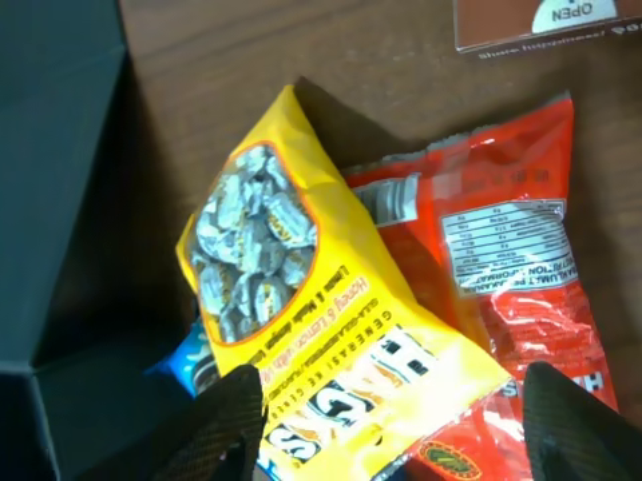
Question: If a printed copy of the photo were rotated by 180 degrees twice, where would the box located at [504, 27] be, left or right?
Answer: right

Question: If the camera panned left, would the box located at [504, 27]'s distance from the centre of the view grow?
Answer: yes

